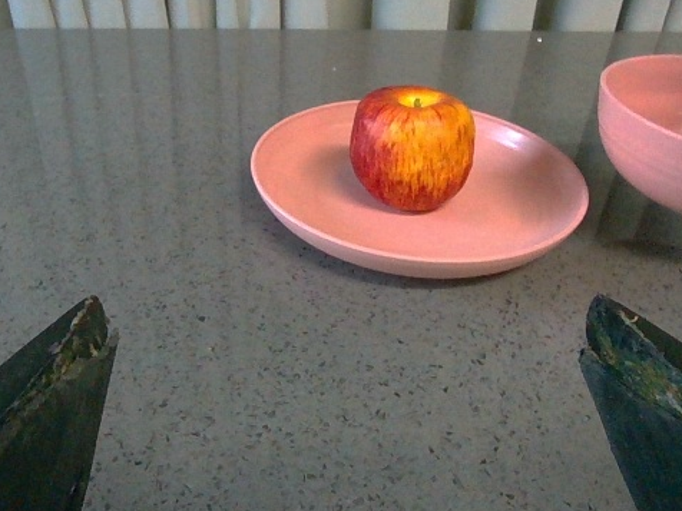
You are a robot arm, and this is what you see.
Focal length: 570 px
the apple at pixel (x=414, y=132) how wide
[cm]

6.8 centimetres

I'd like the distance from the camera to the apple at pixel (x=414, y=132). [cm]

30.1 centimetres

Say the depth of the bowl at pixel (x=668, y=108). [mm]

371 millimetres

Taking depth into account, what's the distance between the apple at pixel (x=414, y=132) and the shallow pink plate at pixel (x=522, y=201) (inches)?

3.6 inches

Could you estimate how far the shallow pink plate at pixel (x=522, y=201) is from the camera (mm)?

340 millimetres

